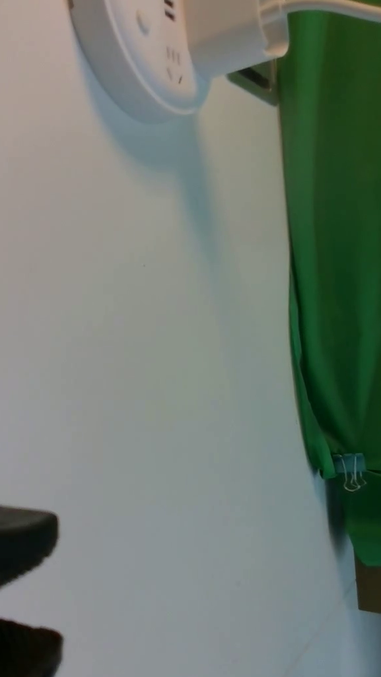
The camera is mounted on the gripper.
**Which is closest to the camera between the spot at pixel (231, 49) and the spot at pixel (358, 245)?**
The spot at pixel (231, 49)

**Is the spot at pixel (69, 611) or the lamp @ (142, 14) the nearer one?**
The spot at pixel (69, 611)

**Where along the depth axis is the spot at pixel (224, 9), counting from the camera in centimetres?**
Around 42.0 centimetres

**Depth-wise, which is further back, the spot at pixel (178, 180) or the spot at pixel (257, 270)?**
The spot at pixel (257, 270)

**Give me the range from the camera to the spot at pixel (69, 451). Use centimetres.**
Around 33.4 centimetres

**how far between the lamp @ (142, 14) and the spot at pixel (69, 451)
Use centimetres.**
Around 27.1 centimetres

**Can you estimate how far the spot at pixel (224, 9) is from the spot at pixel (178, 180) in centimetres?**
Around 11.6 centimetres

